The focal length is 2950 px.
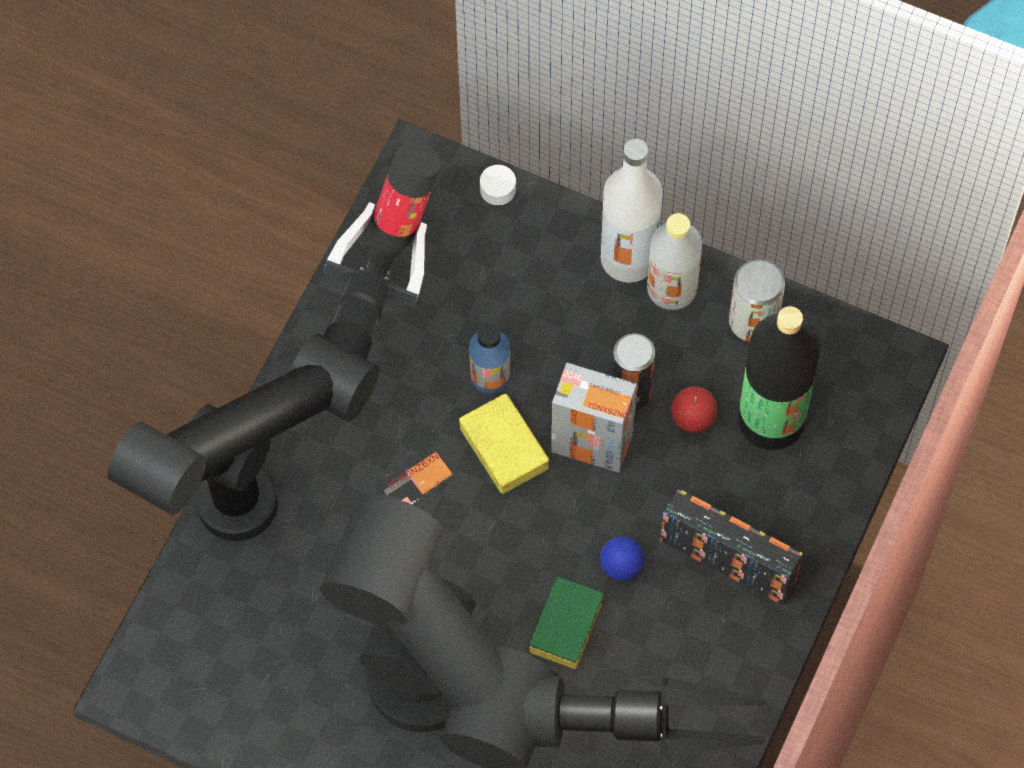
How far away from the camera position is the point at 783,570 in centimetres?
368.4

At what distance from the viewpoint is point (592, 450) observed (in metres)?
3.810

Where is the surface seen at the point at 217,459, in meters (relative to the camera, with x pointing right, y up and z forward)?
(-0.348, -0.089, 3.495)

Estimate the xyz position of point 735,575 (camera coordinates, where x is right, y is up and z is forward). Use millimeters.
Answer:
(285, -244, 3771)

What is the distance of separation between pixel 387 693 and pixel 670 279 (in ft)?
2.163

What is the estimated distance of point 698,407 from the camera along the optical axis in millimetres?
3826

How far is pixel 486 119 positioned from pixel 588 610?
0.966m

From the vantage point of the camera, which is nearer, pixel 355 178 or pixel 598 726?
pixel 598 726

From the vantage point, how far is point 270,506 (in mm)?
3795

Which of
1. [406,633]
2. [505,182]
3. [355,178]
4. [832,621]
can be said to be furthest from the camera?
[355,178]

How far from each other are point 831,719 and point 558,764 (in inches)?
14.70

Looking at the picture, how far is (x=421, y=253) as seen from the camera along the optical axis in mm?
3815

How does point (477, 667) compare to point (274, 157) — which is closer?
point (477, 667)

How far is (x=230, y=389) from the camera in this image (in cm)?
487.1

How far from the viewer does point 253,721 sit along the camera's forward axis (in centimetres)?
371.4

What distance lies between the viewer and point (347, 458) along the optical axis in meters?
3.859

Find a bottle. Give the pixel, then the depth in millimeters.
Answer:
(630, 215), 3788 millimeters

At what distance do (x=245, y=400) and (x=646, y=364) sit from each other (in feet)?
1.773
